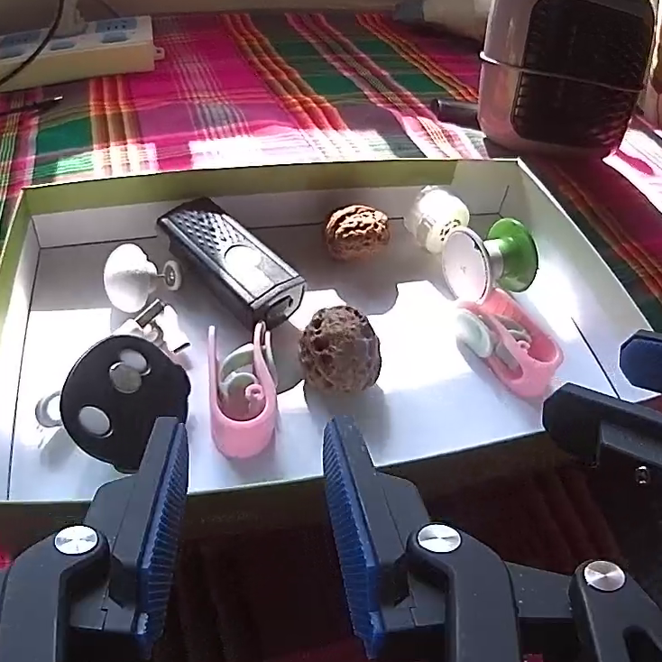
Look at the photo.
true width of the black remote at (246, 275) = 27 mm
farther one between the pink hook-shaped clip at (236, 437) and the black remote at (246, 275) = the black remote
the shallow white cardboard tray at (436, 405) depth = 195 mm
